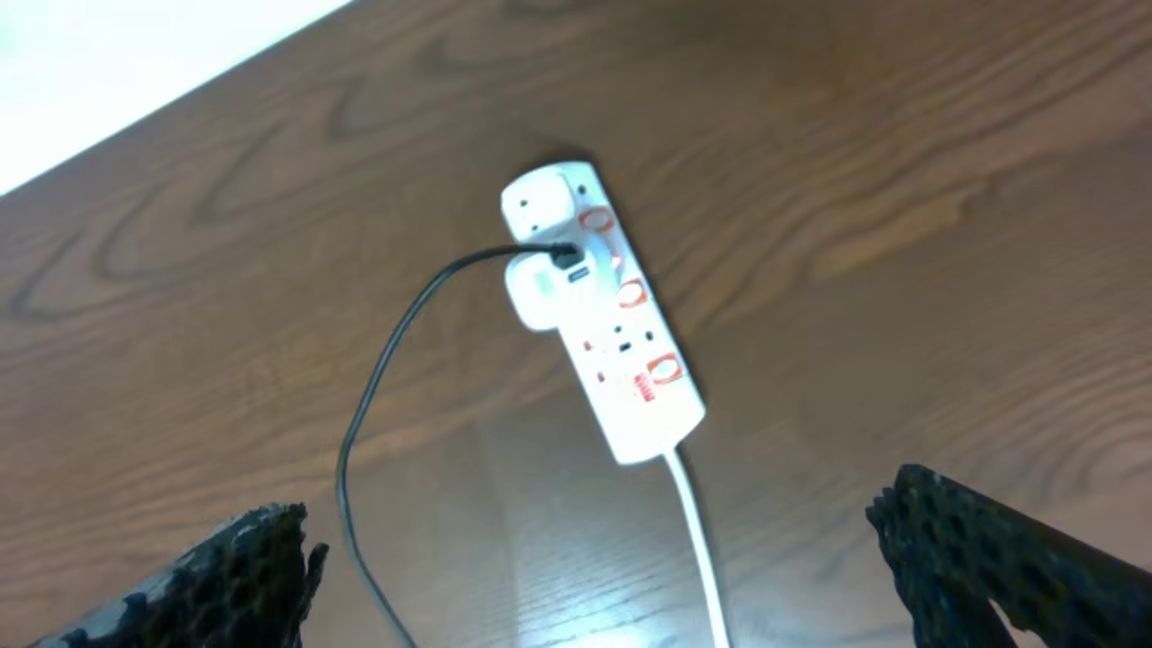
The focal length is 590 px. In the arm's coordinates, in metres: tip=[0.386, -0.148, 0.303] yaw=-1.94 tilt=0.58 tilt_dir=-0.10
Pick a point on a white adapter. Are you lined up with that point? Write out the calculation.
White adapter: pixel (582, 296)
Where the gripper would land: (648, 431)
Error right in the picture: about -0.039 m
Error up in the picture: about 0.084 m
Picture right, in the arm's axes = (cos(yaw), sin(yaw)) = (cos(-1.94), sin(-1.94)) = (-0.361, -0.933)
Picture up, in the arm's axes = (-sin(yaw), cos(yaw)) = (0.933, -0.361)
Move = error right * picture right + error up * picture up = -0.039 * (-0.361, -0.933) + 0.084 * (0.933, -0.361) = (0.092, 0.006) m
New position = tip + move = (0.386, -0.148) + (0.092, 0.006) = (0.478, -0.142) m
Distance to move = sqrt(0.092^2 + 0.006^2) = 0.092 m
Lined up (within 0.02 m)? 0.092 >= 0.02, so no
